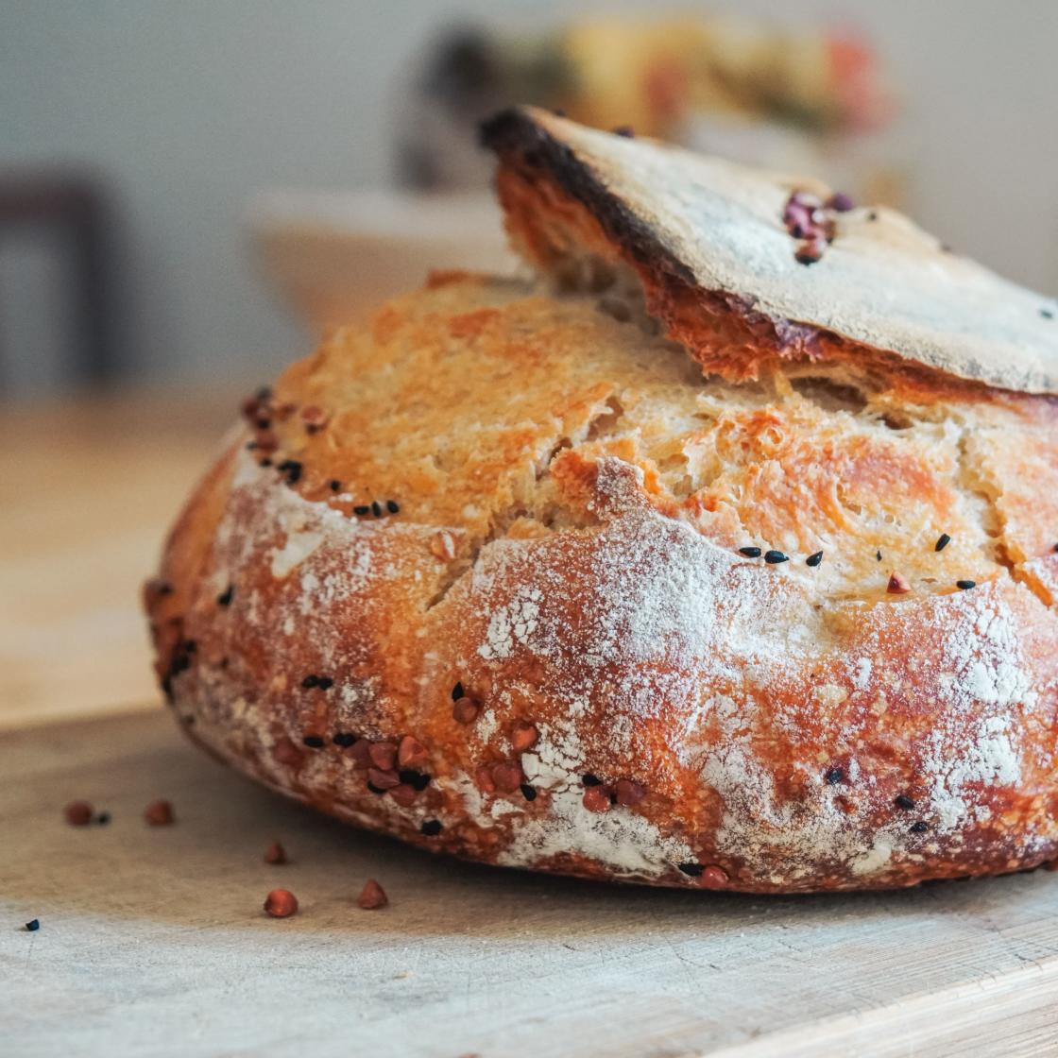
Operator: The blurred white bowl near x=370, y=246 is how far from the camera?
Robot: 87.1 centimetres.
